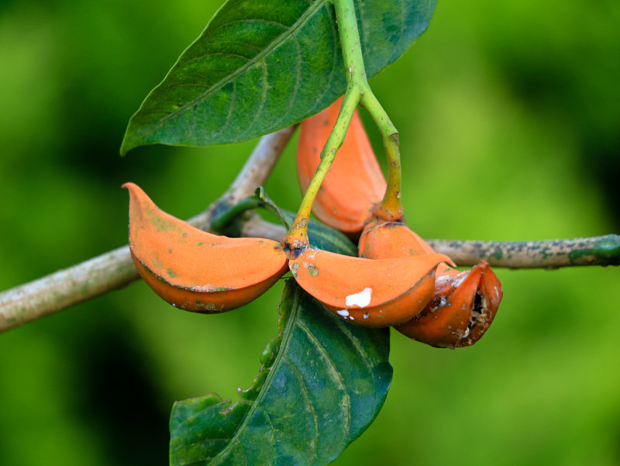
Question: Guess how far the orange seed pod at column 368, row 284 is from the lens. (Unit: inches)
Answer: 7.8 in or so.

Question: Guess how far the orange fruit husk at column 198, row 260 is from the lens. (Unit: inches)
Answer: 8.1 in or so.

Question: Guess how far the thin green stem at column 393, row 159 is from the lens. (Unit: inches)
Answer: 8.6 in or so.

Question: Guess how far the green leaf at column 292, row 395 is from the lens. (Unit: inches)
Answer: 8.7 in or so.

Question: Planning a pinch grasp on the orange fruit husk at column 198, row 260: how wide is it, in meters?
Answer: Maybe 0.017 m.

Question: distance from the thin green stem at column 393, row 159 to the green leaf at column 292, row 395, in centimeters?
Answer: Around 5.9 cm.

